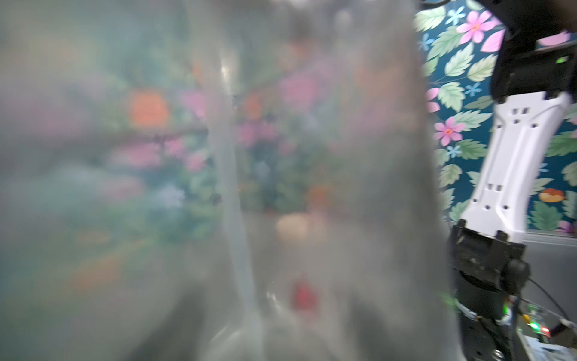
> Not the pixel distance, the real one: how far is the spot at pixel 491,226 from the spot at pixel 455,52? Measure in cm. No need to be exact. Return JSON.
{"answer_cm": 44}
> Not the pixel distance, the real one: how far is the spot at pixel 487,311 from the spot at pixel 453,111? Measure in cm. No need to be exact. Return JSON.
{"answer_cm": 44}
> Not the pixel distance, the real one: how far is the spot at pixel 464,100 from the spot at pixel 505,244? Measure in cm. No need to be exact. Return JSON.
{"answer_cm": 40}
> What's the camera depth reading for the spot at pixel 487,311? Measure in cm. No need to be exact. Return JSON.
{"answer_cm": 32}
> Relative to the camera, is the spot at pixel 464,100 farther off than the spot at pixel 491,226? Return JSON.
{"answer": true}
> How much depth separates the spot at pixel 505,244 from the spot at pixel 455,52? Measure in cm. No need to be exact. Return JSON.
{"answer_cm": 22}
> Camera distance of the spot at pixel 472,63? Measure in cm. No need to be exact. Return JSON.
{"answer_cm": 49}
